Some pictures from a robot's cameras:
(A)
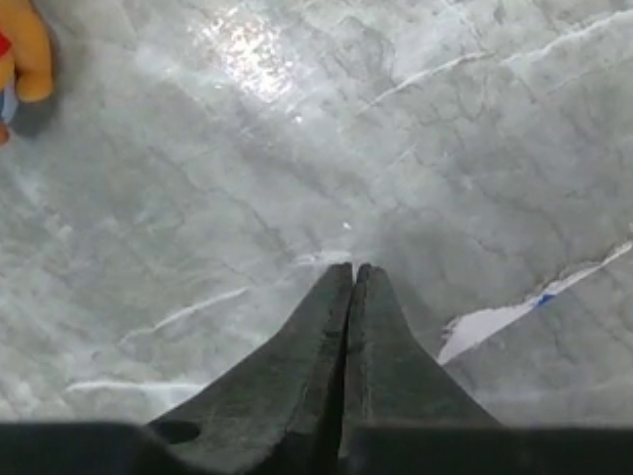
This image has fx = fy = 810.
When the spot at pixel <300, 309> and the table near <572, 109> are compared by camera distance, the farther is the table near <572, 109>.
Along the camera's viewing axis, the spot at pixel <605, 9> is 143mm out.
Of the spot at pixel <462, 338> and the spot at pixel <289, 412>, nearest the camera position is the spot at pixel <289, 412>.
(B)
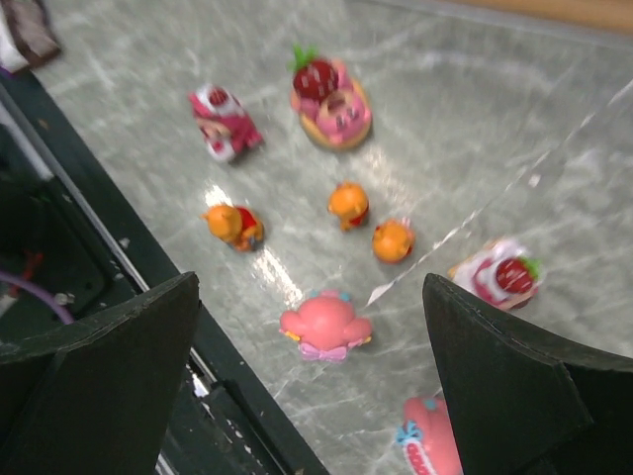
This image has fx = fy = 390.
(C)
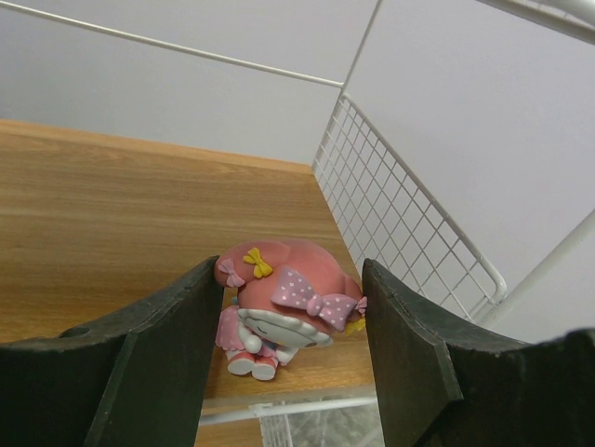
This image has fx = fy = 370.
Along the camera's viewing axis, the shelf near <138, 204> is 209mm out.
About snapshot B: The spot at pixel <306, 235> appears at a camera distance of 306mm.
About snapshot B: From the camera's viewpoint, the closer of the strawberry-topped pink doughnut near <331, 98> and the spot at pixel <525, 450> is the spot at pixel <525, 450>.
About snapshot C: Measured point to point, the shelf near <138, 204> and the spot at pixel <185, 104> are 85mm apart.
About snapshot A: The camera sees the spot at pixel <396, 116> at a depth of 157mm.
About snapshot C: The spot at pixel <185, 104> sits 254mm from the camera.
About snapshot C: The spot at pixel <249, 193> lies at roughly 251mm from the camera.
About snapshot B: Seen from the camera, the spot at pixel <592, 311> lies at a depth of 268mm.
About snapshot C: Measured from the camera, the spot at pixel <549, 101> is 127mm away.
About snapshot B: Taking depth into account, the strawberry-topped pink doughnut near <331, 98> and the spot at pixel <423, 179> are 90mm apart.
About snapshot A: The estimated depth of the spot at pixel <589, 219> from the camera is 155mm.
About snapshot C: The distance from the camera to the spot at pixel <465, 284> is 153mm.
